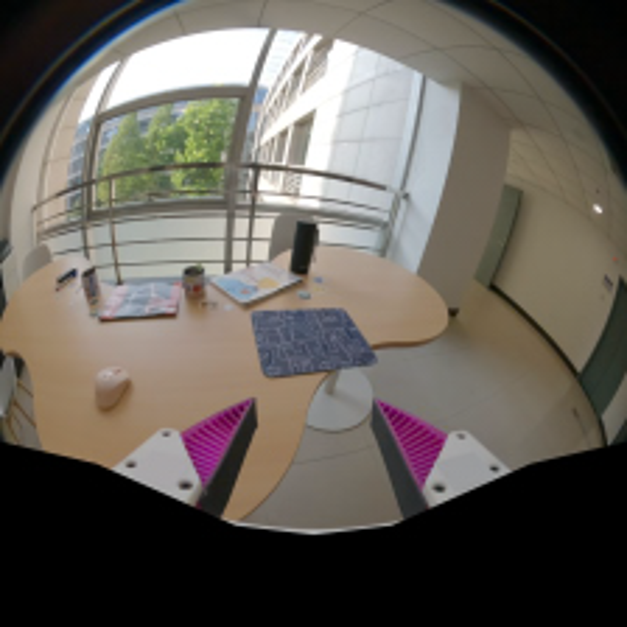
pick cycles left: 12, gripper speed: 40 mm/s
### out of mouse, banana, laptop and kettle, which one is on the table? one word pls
Mouse

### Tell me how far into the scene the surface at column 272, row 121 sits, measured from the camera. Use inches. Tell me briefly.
66.0 in or so.

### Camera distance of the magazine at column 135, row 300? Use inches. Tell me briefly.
It's 24.7 in away.

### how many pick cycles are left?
There are 12 pick cycles left.

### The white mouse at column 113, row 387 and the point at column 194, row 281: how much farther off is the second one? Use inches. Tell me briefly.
That's about 12.6 in.

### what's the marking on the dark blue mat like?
pale line pattern

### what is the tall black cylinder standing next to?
It's standing next to the open book or magazine with the light-coloured cover.

